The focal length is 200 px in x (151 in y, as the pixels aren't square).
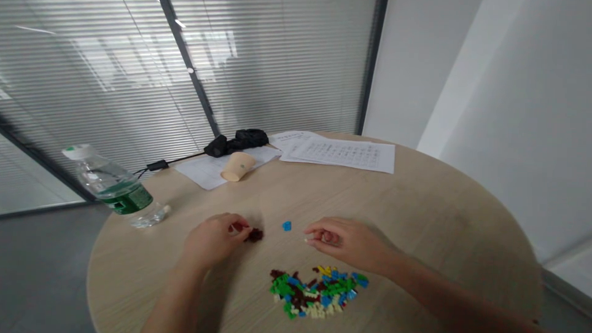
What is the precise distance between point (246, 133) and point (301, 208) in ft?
1.351

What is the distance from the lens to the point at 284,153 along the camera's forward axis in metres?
0.649

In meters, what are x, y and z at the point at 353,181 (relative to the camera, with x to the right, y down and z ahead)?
(0.145, 0.049, 0.506)

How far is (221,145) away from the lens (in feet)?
2.084

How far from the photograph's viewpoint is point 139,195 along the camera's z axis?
33.7 cm

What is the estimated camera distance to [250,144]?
0.676 meters

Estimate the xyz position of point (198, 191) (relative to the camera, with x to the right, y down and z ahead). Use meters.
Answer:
(-0.247, 0.085, 0.485)

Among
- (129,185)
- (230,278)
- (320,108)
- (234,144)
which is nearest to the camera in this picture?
(230,278)

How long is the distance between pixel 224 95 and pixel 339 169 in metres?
2.097

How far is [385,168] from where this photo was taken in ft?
1.821

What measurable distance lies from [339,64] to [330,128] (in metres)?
0.558

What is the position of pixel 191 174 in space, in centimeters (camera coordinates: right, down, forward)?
(-30.2, 3.0, 55.5)

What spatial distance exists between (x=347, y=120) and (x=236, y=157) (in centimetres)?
121.7

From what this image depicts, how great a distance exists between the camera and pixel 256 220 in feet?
1.290

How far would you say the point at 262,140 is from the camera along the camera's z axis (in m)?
0.696

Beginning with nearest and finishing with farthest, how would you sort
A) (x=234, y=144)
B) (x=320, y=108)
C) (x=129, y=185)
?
(x=129, y=185), (x=234, y=144), (x=320, y=108)

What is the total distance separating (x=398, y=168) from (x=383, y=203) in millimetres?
178

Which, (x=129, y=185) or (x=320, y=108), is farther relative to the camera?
(x=320, y=108)

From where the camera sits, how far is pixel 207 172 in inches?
22.17

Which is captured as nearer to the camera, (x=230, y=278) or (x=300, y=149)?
(x=230, y=278)

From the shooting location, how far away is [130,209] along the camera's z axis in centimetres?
33.3

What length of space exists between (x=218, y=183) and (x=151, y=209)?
6.38 inches
